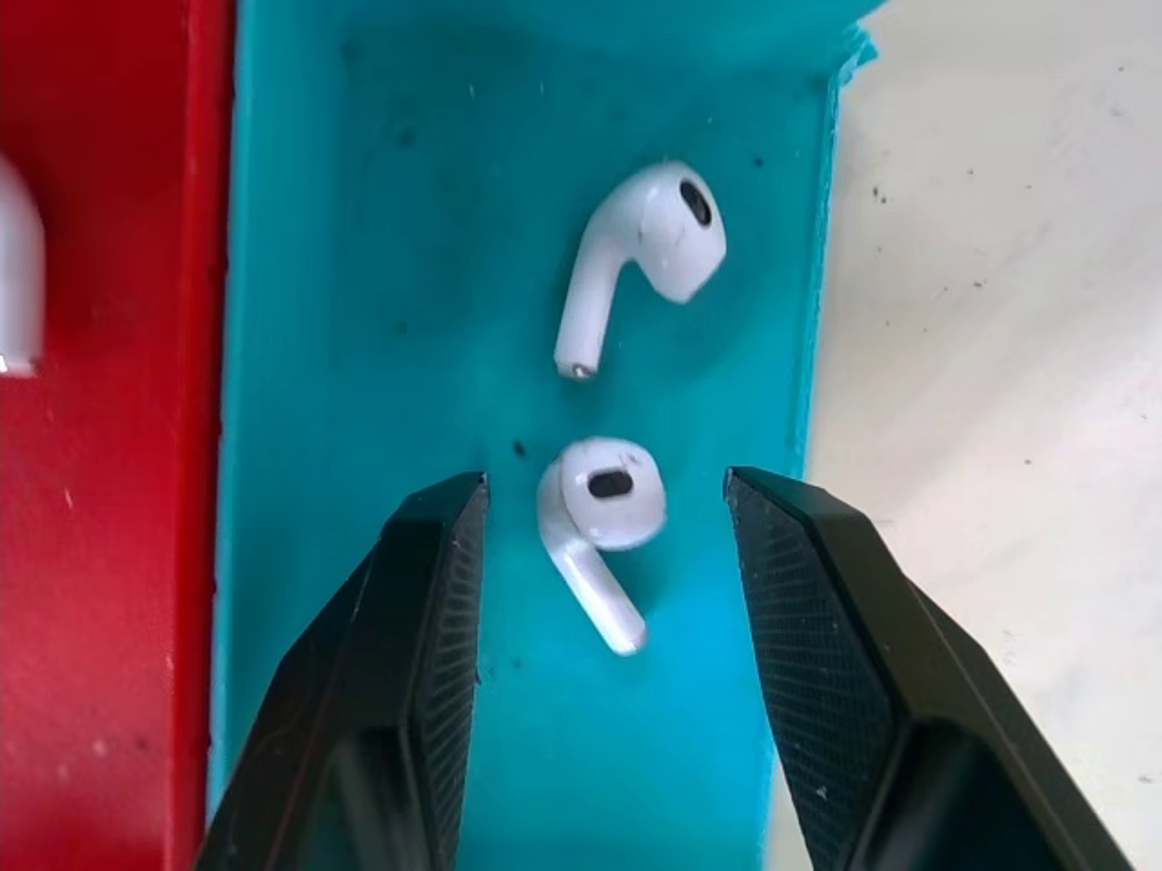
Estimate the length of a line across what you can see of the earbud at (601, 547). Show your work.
True size ~ 3.3 cm
Opposite edges: (601, 438), (601, 636)
Size in the image = 636 - 438 = 198 px
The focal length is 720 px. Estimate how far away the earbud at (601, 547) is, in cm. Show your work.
Distance = focal length * true size / size in the image = 720 * 3.3 / 198 = 12.0 cm
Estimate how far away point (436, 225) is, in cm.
12.0
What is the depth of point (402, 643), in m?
0.064
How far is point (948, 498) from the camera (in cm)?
13.6
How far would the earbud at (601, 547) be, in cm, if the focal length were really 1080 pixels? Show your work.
Distance = focal length * true size / size in the image = 1080 * 3.3 / 198 = 18.0 cm
